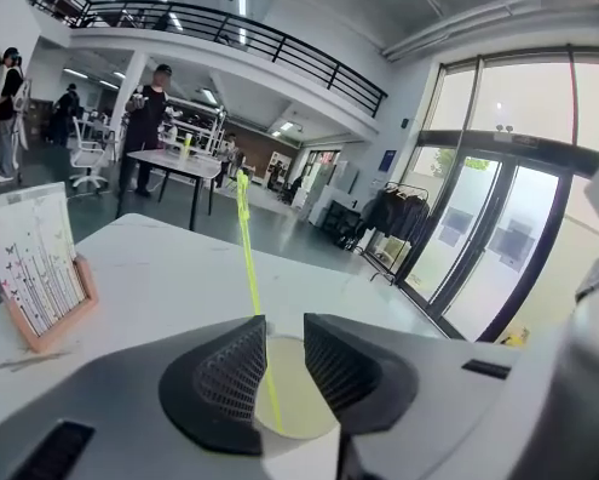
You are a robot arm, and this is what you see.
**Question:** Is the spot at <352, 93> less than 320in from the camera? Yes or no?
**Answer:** yes

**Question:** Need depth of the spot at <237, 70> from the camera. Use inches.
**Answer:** Roughly 95.2in.

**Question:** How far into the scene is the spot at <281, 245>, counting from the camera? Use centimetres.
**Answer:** Roughly 251.6cm.

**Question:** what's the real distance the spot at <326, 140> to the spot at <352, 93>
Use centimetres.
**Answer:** I'd say 161.3cm.

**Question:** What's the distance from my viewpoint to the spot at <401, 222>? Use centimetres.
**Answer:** Looks like 254.7cm.

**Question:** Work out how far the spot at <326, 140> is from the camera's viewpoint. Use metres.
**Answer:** The camera is 4.812m from the spot at <326, 140>.

